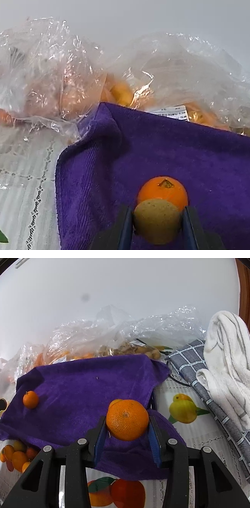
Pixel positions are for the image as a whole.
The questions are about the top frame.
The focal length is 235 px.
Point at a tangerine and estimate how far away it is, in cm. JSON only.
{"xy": [163, 191], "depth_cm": 18.3}
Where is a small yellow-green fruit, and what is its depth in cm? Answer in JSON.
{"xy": [156, 221], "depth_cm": 10.9}
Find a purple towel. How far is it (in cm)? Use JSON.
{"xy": [236, 177], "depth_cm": 28.4}
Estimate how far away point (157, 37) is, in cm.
29.9
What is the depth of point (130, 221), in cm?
10.6
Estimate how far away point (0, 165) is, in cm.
19.0
